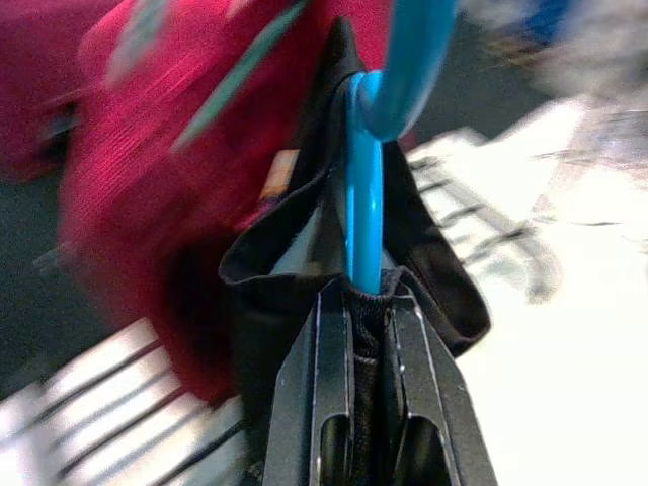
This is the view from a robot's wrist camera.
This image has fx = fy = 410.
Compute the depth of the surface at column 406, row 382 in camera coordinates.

Looks like 69 mm.

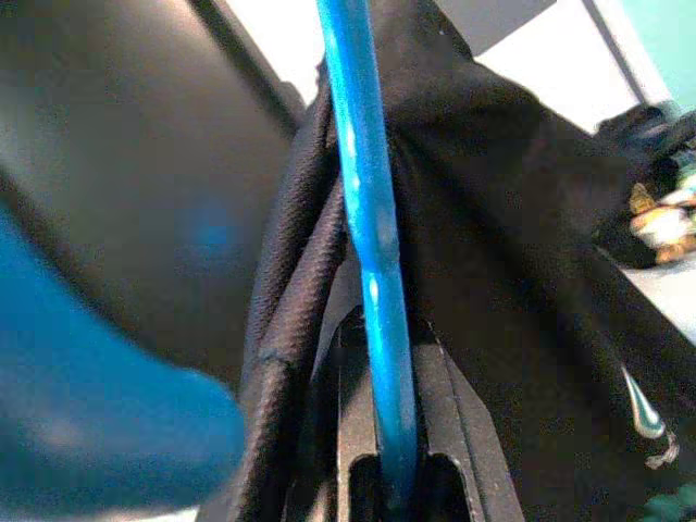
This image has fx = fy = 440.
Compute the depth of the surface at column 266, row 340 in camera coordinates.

Looks like 80 mm.

